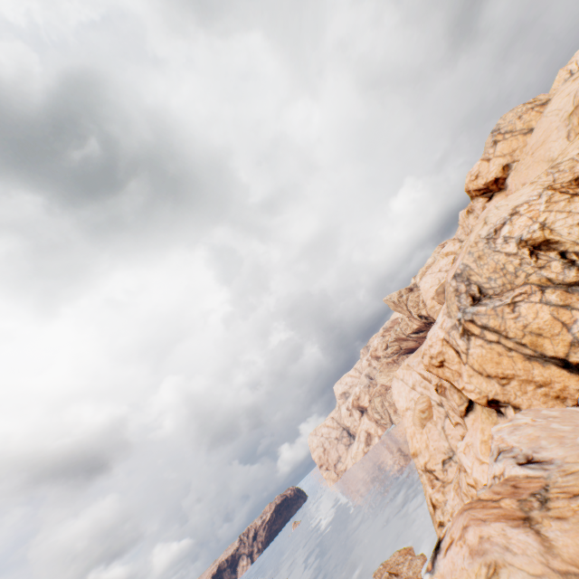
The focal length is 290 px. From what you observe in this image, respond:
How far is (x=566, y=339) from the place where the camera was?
2136 cm

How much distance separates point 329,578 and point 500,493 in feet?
249

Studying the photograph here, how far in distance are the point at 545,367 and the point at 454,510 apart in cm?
2138

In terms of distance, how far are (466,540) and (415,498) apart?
212 ft

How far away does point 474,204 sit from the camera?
46.0 metres

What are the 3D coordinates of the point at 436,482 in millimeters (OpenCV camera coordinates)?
(23756, 31212, 46781)

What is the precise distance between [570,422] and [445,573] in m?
9.48

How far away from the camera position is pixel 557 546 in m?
7.84

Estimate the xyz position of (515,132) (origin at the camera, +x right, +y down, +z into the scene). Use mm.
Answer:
(31772, -22094, 40750)

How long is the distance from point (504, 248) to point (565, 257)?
3.93m

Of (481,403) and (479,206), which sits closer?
(481,403)

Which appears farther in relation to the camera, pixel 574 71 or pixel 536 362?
pixel 574 71

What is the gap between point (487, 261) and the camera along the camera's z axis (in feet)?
84.4

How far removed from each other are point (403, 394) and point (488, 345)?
32.4 metres

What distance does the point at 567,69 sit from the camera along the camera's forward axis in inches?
1746

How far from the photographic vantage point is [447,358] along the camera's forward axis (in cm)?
3145

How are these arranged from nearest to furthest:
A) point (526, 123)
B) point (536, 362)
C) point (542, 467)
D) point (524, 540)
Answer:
point (524, 540) → point (542, 467) → point (536, 362) → point (526, 123)

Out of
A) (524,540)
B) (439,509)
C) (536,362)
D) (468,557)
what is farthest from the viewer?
(439,509)

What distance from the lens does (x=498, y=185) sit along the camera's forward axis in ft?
139

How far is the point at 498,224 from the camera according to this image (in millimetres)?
25641

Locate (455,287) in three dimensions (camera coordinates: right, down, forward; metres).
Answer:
(16.58, -0.23, 28.92)

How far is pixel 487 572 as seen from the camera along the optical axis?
8.07 m

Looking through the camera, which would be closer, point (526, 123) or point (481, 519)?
point (481, 519)
